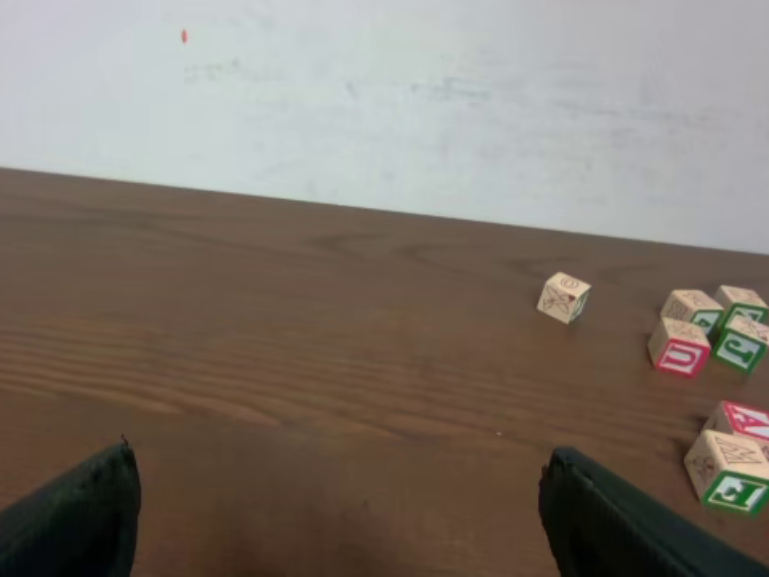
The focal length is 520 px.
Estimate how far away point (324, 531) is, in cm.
26.4
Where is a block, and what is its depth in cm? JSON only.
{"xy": [734, 480], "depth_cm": 28.6}
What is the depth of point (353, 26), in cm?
51.6
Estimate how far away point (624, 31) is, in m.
0.500
